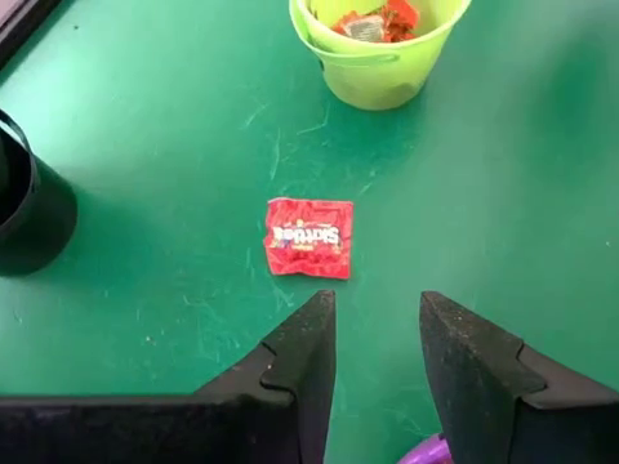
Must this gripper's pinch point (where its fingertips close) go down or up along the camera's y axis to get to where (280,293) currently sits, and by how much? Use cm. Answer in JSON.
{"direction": "down", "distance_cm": 3.5}

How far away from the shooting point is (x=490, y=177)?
1.271 ft

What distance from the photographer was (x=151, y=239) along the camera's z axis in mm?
406

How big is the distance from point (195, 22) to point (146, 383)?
374mm

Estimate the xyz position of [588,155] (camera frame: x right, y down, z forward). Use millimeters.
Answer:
(270, -75, 383)

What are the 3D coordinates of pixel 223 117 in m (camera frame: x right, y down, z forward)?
(-0.086, -0.116, 0.433)

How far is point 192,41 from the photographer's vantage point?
0.462 m

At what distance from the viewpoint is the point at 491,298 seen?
1.174 feet

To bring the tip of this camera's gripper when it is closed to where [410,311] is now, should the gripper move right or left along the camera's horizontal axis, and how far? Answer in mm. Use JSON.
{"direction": "right", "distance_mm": 71}

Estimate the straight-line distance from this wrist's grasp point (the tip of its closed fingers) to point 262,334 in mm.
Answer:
279

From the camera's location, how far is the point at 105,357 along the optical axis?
381mm

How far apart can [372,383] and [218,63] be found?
1.167 ft

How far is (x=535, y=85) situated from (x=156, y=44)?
1.321 feet

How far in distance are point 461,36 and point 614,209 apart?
23.2cm

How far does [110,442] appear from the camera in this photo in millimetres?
37

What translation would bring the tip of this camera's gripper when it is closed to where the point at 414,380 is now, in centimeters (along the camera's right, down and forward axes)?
(7.1, 10.6, 23.9)

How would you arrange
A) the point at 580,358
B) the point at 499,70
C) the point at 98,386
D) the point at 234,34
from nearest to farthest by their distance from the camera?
the point at 580,358, the point at 98,386, the point at 499,70, the point at 234,34

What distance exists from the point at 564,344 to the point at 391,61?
278mm

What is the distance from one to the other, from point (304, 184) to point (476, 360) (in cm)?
34.4

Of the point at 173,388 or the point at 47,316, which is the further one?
the point at 47,316

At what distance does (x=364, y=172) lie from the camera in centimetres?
40.2

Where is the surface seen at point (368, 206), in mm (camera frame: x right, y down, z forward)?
(56, -24, 392)

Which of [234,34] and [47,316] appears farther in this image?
[234,34]

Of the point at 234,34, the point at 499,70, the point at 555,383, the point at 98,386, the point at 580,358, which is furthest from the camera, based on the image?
the point at 234,34

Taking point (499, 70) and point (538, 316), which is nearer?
point (538, 316)

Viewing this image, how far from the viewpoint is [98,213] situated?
1.374ft

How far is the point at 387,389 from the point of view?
0.348 m
